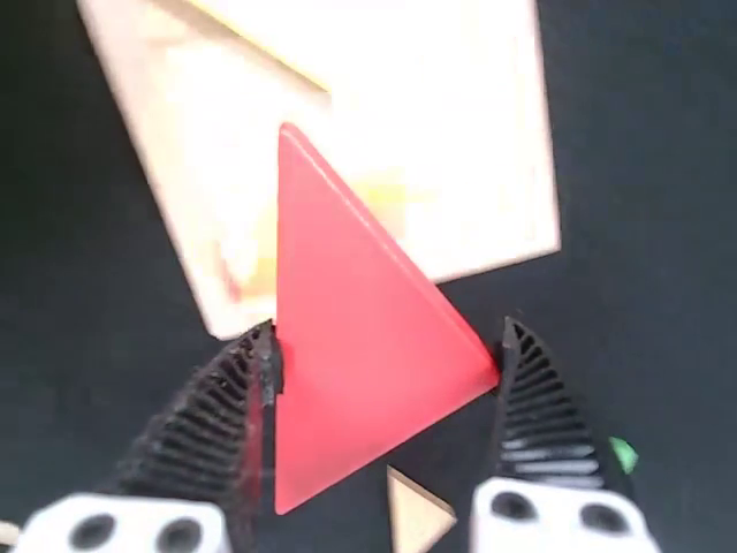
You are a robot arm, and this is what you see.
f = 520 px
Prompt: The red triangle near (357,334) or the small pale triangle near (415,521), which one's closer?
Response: red triangle

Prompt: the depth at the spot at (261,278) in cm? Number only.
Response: 17.3

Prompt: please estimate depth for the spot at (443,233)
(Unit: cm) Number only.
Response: 17.8

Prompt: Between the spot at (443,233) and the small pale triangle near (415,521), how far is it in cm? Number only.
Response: 12.1

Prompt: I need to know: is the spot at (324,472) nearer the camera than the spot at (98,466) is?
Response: yes

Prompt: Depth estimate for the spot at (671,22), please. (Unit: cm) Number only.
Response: 16.8

